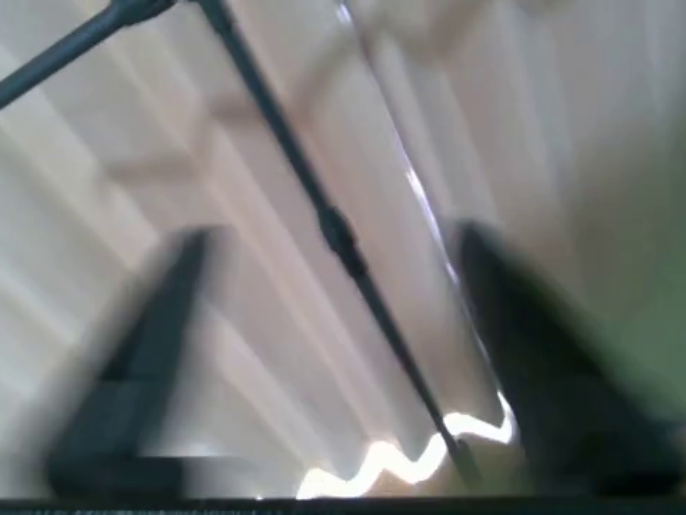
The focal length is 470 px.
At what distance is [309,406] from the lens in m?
0.938

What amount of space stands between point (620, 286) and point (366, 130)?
0.605 meters

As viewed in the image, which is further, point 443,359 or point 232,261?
point 443,359

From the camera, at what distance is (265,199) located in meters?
0.652

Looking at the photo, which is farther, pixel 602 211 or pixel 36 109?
pixel 602 211

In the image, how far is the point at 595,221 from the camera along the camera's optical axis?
0.811 m

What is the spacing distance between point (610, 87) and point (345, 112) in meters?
0.380

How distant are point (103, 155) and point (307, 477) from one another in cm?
84.1

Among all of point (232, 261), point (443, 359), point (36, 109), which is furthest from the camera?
point (443, 359)

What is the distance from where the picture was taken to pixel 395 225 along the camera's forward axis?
2.395 feet

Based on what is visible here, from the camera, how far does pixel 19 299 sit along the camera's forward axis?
650 millimetres

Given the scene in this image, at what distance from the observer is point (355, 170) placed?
0.662 m

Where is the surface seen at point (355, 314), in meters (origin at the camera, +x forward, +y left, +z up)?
(0.813, -0.020, -0.097)

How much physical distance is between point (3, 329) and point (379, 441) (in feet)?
2.506

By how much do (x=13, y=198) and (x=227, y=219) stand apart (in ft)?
0.921

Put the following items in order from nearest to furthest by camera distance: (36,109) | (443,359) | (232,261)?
1. (36,109)
2. (232,261)
3. (443,359)

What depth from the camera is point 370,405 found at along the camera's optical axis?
0.958m

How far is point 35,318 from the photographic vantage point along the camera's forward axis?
67.3cm

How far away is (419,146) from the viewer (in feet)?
2.184

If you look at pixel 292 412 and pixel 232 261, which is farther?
pixel 292 412

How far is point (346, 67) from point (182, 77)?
0.660 ft

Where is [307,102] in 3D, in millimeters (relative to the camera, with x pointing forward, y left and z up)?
(594, 45, 199)

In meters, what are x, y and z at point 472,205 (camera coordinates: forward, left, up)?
(0.742, -0.198, 0.081)
